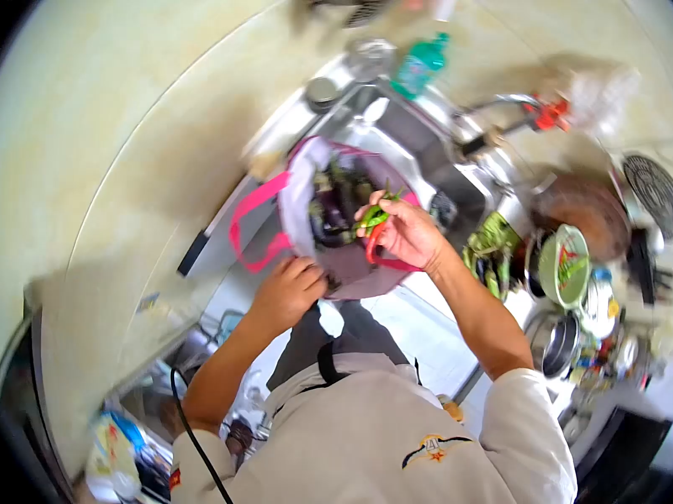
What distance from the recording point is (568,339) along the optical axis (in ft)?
2.288

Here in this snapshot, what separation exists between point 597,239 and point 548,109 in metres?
0.472

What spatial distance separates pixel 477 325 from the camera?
0.334 metres

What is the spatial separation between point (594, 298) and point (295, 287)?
1.061 metres

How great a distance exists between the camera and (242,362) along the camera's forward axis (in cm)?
36.7

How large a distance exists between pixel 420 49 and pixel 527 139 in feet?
1.277

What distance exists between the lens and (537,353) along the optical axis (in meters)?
0.648

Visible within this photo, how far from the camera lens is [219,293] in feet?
4.374

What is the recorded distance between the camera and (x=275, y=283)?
0.376 metres

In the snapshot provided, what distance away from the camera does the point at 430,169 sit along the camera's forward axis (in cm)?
86.9

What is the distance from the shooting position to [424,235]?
0.369 metres

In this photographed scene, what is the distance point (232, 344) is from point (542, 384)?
457 millimetres

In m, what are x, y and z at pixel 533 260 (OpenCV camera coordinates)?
(0.652, 0.037, 0.676)

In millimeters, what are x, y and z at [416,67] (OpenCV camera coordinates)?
(206, -495, 540)

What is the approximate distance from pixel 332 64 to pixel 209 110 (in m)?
0.477

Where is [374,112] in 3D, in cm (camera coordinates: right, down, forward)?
(9.9, -38.0, 62.9)

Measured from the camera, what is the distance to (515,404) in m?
0.206
